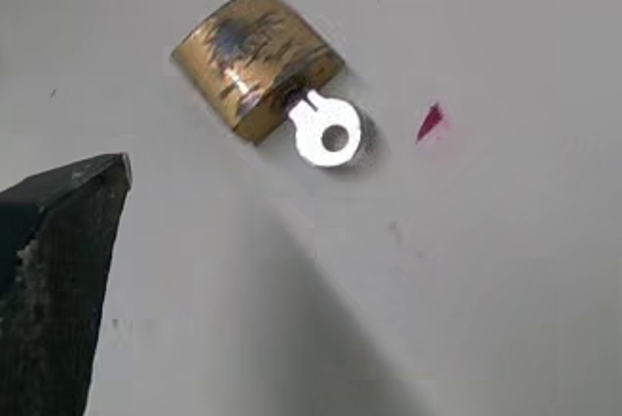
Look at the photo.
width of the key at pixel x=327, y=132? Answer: 1.5 centimetres
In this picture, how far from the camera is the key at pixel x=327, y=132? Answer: 14.0 centimetres
